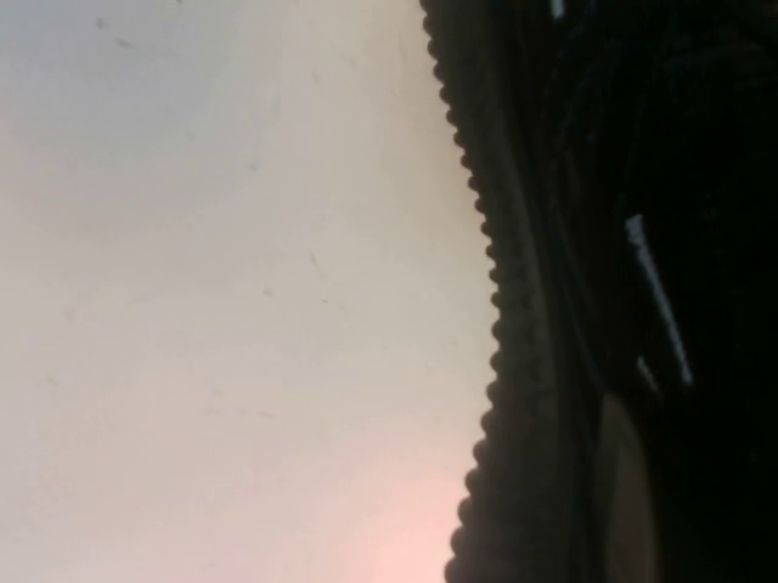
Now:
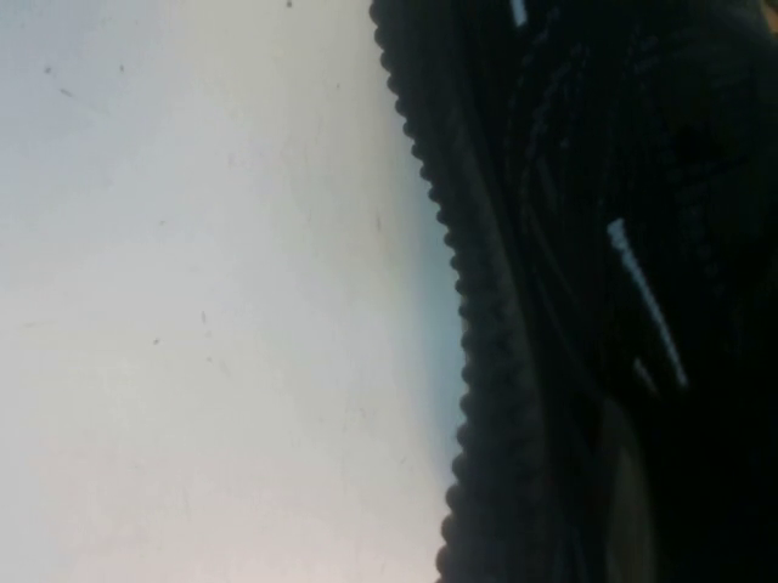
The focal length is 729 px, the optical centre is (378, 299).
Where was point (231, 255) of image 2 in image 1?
[334, 184]
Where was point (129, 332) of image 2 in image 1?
[240, 286]
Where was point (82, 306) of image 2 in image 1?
[188, 268]
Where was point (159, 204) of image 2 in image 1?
[247, 142]
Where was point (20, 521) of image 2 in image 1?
[171, 482]
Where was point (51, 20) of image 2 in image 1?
out of view
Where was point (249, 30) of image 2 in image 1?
out of view
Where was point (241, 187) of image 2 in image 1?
[333, 102]
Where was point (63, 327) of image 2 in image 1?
[175, 292]
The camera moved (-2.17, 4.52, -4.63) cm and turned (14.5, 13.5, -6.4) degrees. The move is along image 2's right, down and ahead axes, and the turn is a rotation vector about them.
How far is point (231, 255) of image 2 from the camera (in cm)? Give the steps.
Same point in image 1: (334, 184)
Lens distortion: small
Without the rotation = (334, 184) rotated by (-14.5, -13.5, 6.4) degrees = (160, 355)
Shift in y = 355 - 255 = 100 px
Pixels from centre = 355 - 299 = 56 px
Depth = (focal length * move down - pixels from centre * move ahead) / shift = (729 * 4.52 - 56 * (-4.63)) / 100 = (3295.08 - (-259.28)) / 100 = 3554.36 / 100 = 35.5 cm
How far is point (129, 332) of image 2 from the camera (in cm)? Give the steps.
Same point in image 1: (240, 286)
Lens distortion: small
Without the rotation = (240, 286) rotated by (-14.5, -13.5, 6.4) degrees = (35, 453)
Shift in y = 453 - 332 = 121 px
Pixels from centre = 453 - 299 = 154 px
Depth = (focal length * move down - pixels from centre * move ahead) / shift = (729 * 4.52 - 154 * (-4.63)) / 121 = (3295.08 - (-713.02)) / 121 = 4008.1 / 121 = 33.1 cm
